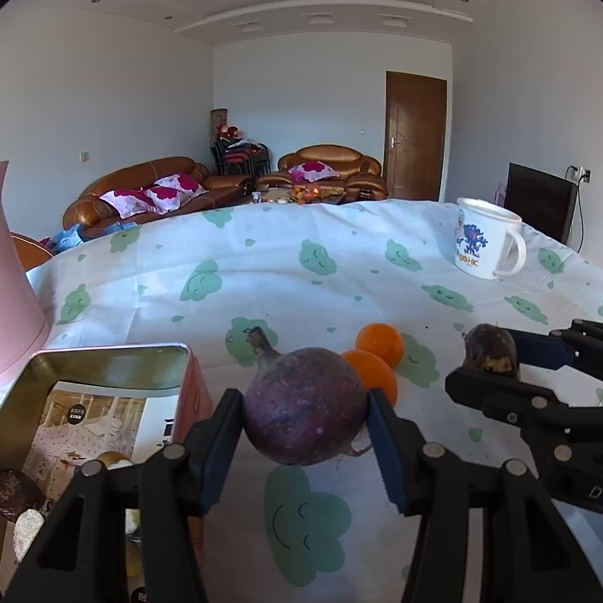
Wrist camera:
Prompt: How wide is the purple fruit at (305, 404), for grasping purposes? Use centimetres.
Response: My estimate is 4.5 centimetres.

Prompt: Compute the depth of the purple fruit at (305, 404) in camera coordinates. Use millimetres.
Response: Estimated at 95 millimetres.

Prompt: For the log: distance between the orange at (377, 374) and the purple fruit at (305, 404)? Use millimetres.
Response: I get 74 millimetres.

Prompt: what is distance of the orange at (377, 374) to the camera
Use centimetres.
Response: 15.7 centimetres from the camera.

